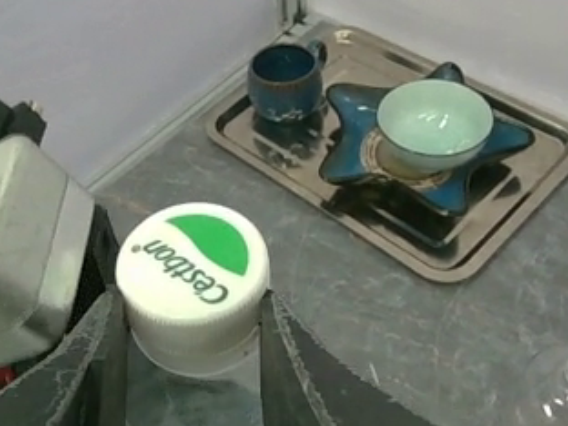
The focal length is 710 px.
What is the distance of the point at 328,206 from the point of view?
738 mm

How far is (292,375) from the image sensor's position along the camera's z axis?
0.100 m

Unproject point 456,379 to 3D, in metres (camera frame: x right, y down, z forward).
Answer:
(0.142, 0.139, 0.614)

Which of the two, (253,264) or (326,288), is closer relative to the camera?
(253,264)

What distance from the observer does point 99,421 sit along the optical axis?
0.274 ft

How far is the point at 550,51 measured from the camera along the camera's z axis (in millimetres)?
798

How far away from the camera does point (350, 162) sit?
2.437 ft

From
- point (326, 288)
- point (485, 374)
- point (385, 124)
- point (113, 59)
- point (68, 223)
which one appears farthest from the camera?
point (113, 59)

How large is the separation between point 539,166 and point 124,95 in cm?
46.6

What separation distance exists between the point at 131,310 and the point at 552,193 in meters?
0.676

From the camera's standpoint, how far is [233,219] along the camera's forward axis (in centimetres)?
14.4

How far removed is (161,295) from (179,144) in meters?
0.698

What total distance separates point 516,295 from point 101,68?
1.612 feet

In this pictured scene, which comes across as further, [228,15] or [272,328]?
[228,15]

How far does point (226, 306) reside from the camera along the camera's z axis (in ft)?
0.423

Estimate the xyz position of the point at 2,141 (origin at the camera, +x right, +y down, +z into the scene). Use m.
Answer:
(-0.060, -0.015, 0.145)

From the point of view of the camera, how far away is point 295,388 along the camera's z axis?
95mm

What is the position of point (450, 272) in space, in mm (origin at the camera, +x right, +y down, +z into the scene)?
(151, 54, 676)

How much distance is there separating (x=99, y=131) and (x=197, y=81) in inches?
6.40

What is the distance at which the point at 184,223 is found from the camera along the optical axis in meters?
0.143

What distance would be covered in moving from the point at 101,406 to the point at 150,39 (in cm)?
78.3

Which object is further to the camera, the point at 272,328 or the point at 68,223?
the point at 68,223

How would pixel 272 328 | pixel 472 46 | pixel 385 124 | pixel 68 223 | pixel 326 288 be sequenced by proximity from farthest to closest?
pixel 472 46
pixel 385 124
pixel 326 288
pixel 68 223
pixel 272 328
